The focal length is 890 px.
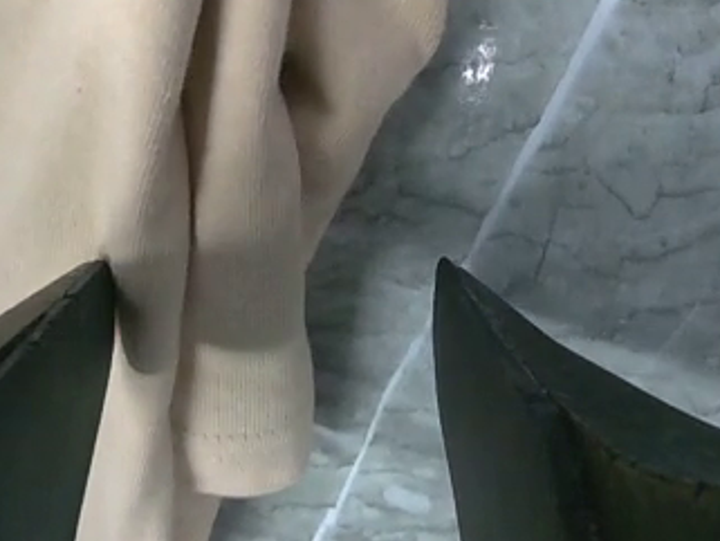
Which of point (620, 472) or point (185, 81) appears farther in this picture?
point (185, 81)

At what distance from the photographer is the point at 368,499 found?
0.640 feet

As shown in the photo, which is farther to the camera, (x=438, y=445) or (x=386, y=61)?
(x=438, y=445)

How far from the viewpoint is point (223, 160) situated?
13.1 centimetres

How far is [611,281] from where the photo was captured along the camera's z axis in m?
0.15

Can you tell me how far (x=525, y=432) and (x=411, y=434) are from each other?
0.10 metres

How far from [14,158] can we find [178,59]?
50 millimetres

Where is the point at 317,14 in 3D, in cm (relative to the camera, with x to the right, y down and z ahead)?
(-0.6, -3.7, 12.5)

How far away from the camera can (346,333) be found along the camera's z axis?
17.4 centimetres

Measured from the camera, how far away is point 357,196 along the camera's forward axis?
0.515 ft

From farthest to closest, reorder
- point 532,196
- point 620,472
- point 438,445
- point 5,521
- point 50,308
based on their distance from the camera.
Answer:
point 438,445
point 532,196
point 50,308
point 5,521
point 620,472

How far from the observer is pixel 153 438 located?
0.17 m

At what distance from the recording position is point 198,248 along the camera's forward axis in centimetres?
14.2

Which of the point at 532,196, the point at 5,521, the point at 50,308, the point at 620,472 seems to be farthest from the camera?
the point at 532,196

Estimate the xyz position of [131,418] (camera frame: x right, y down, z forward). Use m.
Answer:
(-0.042, 0.027, 0.163)

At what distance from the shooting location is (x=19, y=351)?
102 mm

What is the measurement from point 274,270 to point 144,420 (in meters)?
0.04

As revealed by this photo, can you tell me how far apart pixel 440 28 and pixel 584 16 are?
2.1 cm

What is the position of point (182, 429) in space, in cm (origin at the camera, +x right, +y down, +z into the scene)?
(-3.3, 2.9, 16.7)

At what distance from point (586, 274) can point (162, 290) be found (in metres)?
0.07

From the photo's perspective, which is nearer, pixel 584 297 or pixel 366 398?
pixel 584 297

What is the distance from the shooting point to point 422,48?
126 millimetres

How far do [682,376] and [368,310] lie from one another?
0.06 meters
